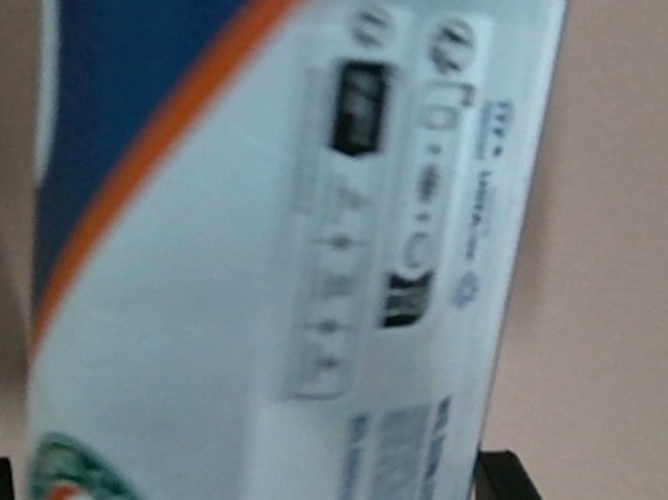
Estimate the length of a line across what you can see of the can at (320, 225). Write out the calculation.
Physical size: about 7.2 cm
Edge pixels: (36, 215), (518, 233)
Apparent size = sqrt((518 - 36)^2 + (233 - 215)^2) = 482 px
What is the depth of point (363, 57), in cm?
9.5
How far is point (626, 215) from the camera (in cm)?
17.0
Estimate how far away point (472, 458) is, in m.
0.13
